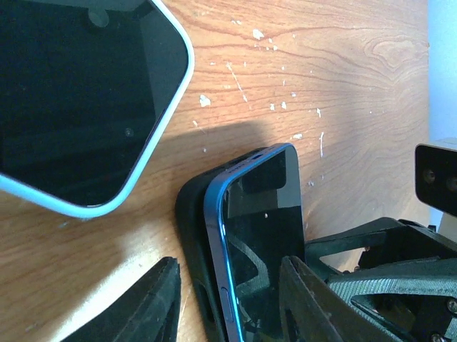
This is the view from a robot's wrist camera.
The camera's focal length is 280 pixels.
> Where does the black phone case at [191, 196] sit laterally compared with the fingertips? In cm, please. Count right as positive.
-1.5
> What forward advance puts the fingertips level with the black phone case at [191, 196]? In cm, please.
2.2
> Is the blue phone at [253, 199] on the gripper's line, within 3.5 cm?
yes
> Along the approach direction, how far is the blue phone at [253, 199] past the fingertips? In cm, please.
2.9
